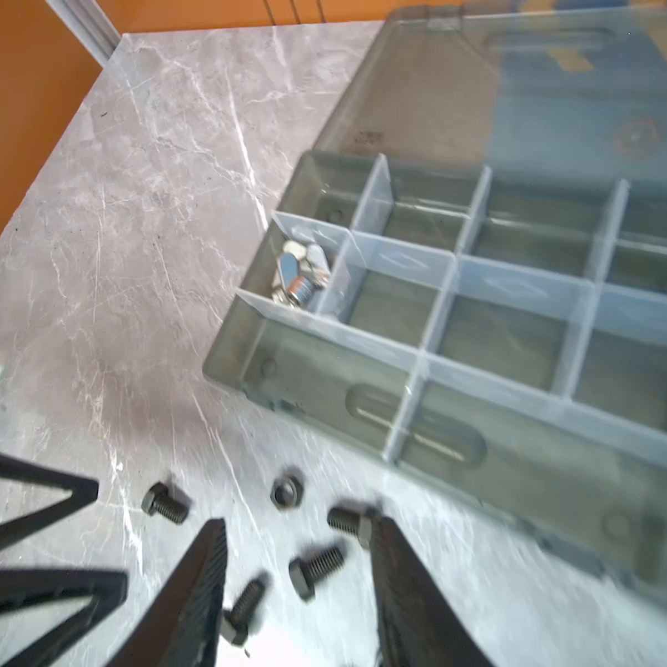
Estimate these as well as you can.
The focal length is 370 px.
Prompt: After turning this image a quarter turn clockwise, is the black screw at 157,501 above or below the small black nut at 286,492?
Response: above

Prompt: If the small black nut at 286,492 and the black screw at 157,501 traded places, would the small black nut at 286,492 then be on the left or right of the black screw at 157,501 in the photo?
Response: left

